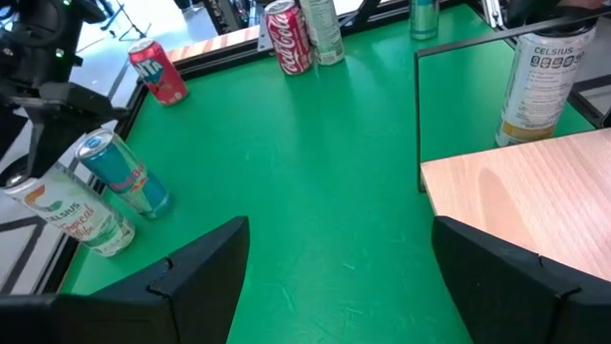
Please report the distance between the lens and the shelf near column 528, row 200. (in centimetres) 29.4 centimetres
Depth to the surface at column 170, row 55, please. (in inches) 32.9 inches
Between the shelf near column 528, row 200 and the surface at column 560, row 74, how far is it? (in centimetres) 12.2 centimetres
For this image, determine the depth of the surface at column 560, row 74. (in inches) 11.6 inches
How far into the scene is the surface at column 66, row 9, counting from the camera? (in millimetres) 350 millimetres
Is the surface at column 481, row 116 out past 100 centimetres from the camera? No
